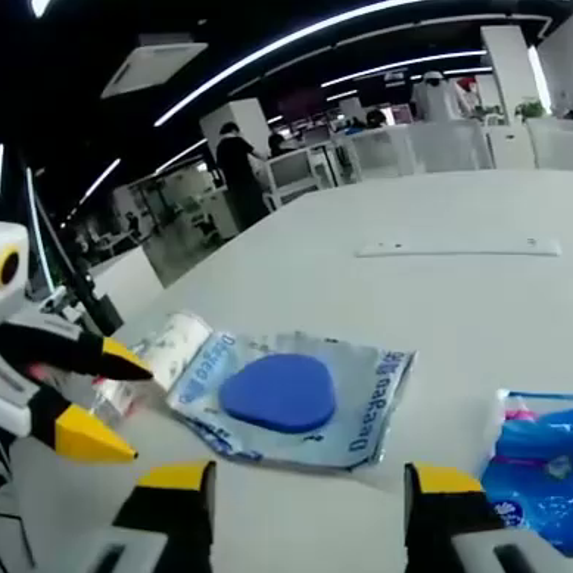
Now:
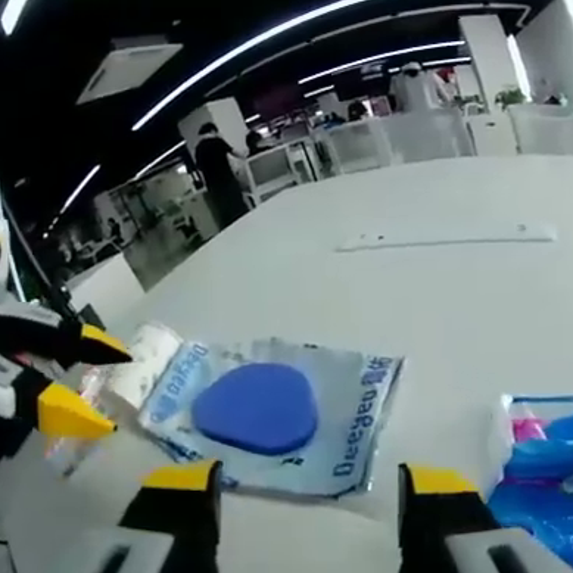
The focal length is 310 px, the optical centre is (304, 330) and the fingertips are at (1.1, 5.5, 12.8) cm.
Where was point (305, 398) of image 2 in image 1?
[325, 385]
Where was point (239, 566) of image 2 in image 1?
[255, 535]
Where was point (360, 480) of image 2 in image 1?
[372, 454]
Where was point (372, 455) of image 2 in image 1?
[384, 433]
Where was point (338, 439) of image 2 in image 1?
[353, 420]
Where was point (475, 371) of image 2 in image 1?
[477, 367]
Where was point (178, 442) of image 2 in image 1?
[206, 421]
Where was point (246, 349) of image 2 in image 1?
[271, 341]
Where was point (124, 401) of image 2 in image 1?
[153, 383]
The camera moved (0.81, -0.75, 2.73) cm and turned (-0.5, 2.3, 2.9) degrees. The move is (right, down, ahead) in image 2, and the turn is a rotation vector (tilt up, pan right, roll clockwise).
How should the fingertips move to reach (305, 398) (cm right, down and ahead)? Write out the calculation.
Match in image 1: (325, 385)
Lens distortion: small
Corrected for the turn = (325, 385) rotated by (0.5, -2.3, -2.9) degrees = (315, 381)
Parallax in y = 381 - 398 = -17 px
Pixels from centre = 381 - 330 = 51 px
Depth = (focal length · move down - pixels from centre · move ahead) / parallax = (310 · (-0.75) - 51 · 2.73) / (-17) = (-232.5 - 139.23) / (-17) = -371.73 / (-17) = 21.9 cm
Right of the camera = (x - centre x) · depth / focal length = (305 - 304) · 21.9 / 310 = 0.1 cm
Down from the camera = (y - centre y) · depth / focal length = (398 - 330) · 21.9 / 310 = 4.8 cm
Offset = (right, down, depth) - fingertips = (0.1, 4.8, 21.9) - (1.1, 5.5, 12.8) = (-1.0, -0.7, 9.1) cm
Between the fingers? no
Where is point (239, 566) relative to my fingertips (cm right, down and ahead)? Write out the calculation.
Match in image 1: (255, 535)
Lens distortion: too large to triangulate
Depth by eye ≈ 13.6 cm
Right of the camera ≈ -3.7 cm
Down from the camera ≈ 13.5 cm
Offset = (right, down, depth) - fingertips = (-3.7, 13.5, 13.6) - (1.1, 5.5, 12.8) = (-4.8, 8.0, 0.8) cm
Between the fingers? no
